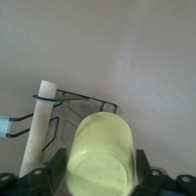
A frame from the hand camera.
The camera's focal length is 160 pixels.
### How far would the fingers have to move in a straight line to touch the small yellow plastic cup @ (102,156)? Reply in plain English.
Straight-line range from the fingertips to the small yellow plastic cup @ (102,156): 4.4 centimeters.

